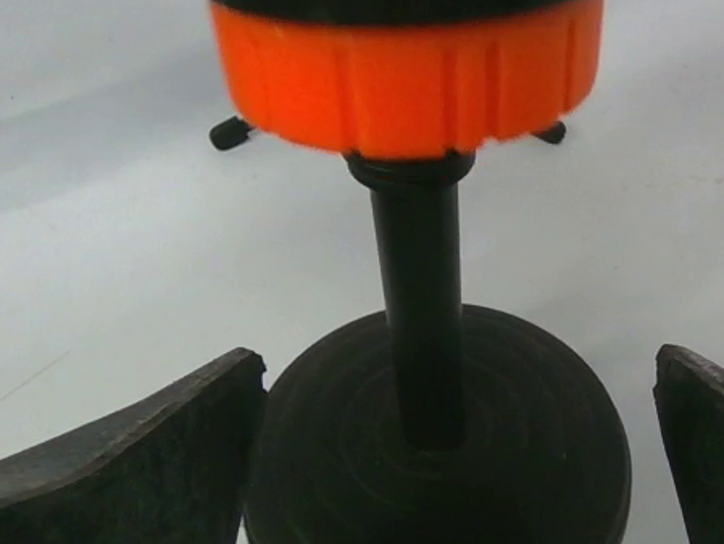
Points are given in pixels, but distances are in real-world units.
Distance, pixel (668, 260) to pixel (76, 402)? around 11.7 inches
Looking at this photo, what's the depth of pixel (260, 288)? around 14.5 inches
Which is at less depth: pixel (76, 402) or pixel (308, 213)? pixel (76, 402)
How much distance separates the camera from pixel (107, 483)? around 3.5 inches
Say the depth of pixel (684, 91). around 17.3 inches
